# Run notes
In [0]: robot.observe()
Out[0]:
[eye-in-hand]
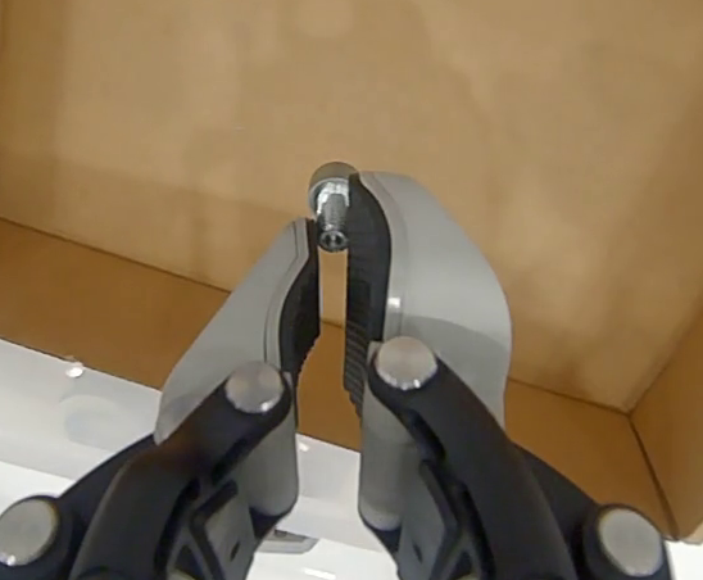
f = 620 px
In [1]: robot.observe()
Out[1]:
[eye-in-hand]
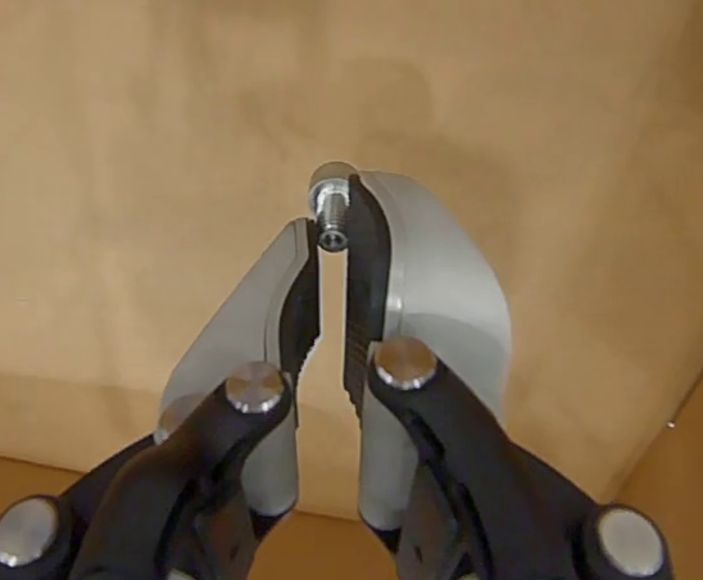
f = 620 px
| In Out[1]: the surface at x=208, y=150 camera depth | 5.8 in |
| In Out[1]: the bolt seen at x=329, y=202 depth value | 4.9 in |
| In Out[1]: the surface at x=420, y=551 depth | 3.6 in |
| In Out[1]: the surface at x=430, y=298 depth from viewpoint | 4.2 in |
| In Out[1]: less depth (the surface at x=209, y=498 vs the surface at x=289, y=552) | the surface at x=209, y=498 |
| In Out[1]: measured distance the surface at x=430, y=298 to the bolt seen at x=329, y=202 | 1.2 in |
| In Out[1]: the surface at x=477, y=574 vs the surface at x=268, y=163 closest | the surface at x=477, y=574 |
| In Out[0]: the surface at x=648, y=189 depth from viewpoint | 9.2 in |
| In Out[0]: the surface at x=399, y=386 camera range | 3.6 in |
